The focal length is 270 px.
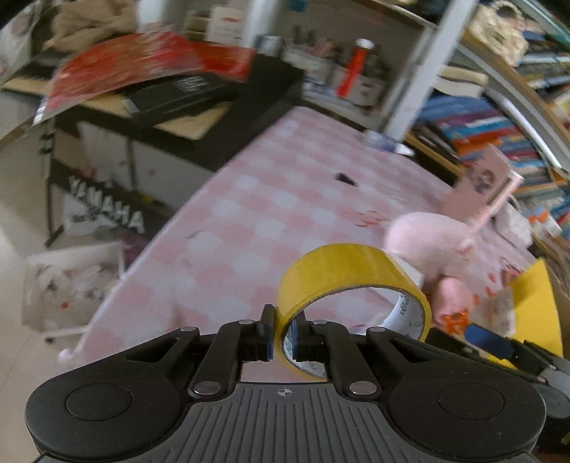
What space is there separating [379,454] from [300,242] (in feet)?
0.826

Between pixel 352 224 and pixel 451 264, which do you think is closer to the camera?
pixel 451 264

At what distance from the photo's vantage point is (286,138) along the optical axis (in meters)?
0.412

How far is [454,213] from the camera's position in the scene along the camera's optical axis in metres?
0.389

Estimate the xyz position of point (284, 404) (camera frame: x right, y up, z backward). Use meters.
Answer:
(-0.001, -0.037, -0.055)

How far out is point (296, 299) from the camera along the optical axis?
0.359 feet

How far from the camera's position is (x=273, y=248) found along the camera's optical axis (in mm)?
269

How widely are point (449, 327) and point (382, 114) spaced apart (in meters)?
0.517

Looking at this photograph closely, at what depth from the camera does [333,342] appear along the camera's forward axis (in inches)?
3.36

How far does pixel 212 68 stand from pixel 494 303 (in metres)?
0.626

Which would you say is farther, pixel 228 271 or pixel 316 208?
pixel 316 208

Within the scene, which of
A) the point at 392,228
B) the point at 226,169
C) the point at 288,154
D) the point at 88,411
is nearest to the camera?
the point at 88,411

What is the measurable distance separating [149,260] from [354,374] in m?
0.212

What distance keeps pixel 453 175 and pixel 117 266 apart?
1.105 metres

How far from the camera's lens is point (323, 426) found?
0.155 feet

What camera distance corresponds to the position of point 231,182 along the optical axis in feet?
1.020

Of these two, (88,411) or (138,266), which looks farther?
(138,266)

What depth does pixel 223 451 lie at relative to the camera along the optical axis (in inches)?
1.55

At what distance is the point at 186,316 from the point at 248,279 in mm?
67

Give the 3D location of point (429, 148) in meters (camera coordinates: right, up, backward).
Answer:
(0.329, 0.226, -0.520)

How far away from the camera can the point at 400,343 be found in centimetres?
8.3

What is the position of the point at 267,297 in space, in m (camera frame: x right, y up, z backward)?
(-0.017, -0.045, -0.235)

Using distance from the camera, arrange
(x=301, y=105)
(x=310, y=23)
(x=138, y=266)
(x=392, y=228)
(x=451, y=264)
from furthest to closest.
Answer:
(x=310, y=23) > (x=301, y=105) > (x=392, y=228) > (x=451, y=264) > (x=138, y=266)
